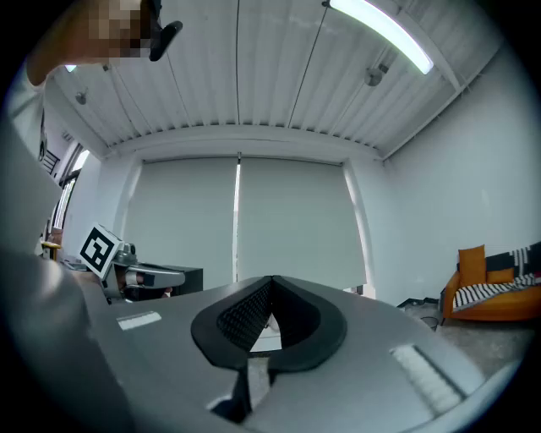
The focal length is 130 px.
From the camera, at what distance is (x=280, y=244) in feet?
5.015

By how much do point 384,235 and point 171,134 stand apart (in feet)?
11.665

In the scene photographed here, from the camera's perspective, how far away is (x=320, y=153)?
1873 millimetres

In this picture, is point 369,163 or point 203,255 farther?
point 369,163

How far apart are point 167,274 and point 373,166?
287.4 centimetres

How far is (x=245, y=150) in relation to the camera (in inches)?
70.14

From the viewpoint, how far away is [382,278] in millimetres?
1327

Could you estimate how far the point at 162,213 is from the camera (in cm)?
143.7

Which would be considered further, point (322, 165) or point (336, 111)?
point (322, 165)

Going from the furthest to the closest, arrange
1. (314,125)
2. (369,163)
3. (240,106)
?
(369,163) > (314,125) > (240,106)

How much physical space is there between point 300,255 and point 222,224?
1.036 m

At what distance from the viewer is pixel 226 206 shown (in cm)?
157.6

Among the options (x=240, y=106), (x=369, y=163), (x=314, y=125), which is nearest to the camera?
(x=240, y=106)

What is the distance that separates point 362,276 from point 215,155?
2.804m

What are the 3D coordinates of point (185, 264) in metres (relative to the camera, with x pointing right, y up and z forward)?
(-1.056, -0.609, 1.319)

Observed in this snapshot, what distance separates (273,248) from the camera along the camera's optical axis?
4.958 ft

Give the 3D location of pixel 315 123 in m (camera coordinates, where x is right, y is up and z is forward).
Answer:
(0.656, 1.369, 1.638)

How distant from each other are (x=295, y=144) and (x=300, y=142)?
0.079 metres

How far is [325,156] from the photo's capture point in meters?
1.915

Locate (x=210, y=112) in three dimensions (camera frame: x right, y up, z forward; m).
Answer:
(-0.846, 1.410, 1.377)

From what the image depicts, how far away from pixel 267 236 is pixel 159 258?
1457 mm

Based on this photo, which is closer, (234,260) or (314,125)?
(234,260)

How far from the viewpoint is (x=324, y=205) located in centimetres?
174.4
